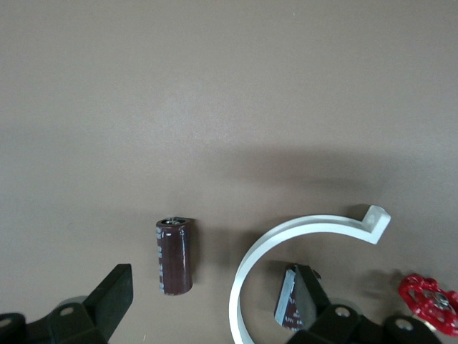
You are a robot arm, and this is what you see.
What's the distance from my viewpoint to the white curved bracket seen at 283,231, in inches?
It's roughly 8.9in from the lens.

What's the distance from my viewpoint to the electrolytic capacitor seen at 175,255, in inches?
It's roughly 9.3in from the lens.

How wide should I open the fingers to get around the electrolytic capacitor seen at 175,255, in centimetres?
I'd put it at 2.8cm.

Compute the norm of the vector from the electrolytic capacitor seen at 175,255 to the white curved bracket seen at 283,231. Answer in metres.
Approximately 0.094m.

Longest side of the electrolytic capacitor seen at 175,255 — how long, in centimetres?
Best guess, 6.6cm.

